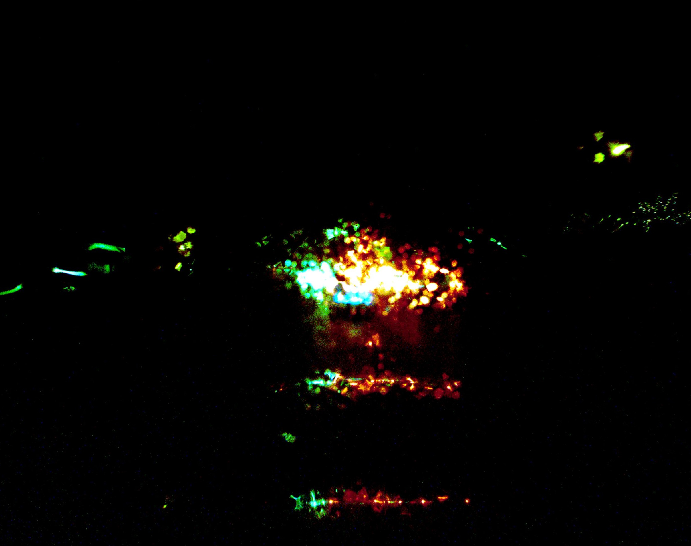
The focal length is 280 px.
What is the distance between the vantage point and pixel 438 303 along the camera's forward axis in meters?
10.6

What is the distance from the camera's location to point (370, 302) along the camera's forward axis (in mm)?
9681

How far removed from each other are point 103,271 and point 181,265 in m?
9.60

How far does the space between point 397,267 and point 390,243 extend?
4.88 m

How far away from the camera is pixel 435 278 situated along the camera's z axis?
1064 cm

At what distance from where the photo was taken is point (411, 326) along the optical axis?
24.2 ft

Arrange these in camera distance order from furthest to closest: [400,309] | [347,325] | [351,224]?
[351,224] > [400,309] > [347,325]

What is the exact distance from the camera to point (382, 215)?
2139 inches

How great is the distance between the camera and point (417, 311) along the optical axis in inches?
407

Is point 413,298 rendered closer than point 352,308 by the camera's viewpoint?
No

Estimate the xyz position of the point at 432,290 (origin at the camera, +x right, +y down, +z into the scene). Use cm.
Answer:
(341, 68, 1061)

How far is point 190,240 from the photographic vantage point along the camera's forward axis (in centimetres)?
2913

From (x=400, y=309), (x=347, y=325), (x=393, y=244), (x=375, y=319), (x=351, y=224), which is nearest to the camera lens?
(x=347, y=325)

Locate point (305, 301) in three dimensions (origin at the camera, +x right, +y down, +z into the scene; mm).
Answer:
(-1974, 1429, 14245)

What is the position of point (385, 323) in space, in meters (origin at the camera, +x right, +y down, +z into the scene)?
(1.18, 1.43, 8.00)

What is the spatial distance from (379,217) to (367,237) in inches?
174

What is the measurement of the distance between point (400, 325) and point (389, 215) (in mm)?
48797

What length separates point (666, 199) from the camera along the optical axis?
15.1 metres

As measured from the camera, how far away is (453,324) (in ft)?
24.6

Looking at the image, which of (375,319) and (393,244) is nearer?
(375,319)

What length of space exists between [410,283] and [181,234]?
21501mm

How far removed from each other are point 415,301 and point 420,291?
43 centimetres
